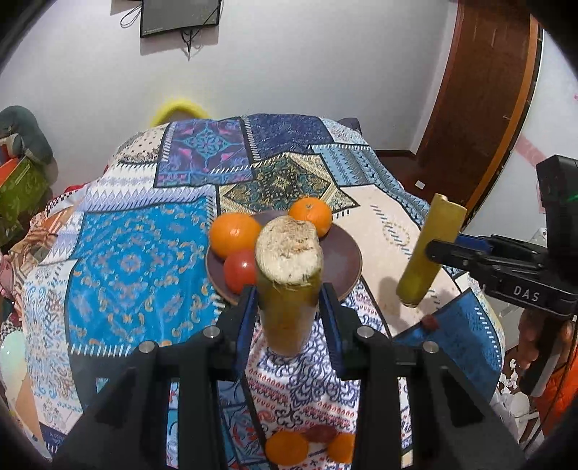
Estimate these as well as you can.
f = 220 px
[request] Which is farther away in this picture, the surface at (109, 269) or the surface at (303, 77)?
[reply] The surface at (303, 77).
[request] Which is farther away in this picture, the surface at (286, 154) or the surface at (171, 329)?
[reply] The surface at (286, 154).
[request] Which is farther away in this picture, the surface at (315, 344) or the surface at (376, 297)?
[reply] The surface at (376, 297).
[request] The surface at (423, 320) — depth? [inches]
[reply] 9.3 inches.
